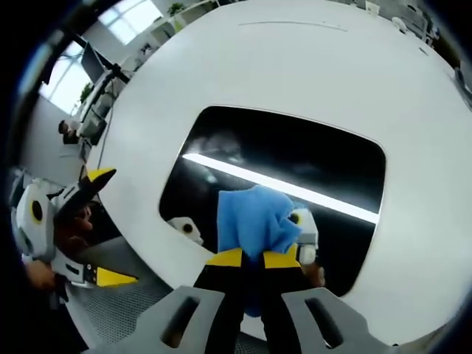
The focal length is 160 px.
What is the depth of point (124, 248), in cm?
18.0
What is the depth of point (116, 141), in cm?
28.1
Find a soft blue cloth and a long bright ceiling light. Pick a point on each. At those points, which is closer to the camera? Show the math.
Soft blue cloth: pixel (253, 223), depth ≈ 10.2 cm
Long bright ceiling light: pixel (296, 191), depth ≈ 13.2 cm
Compare the depths: 10.2 < 13.2
Answer: soft blue cloth
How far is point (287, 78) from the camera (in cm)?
17.3
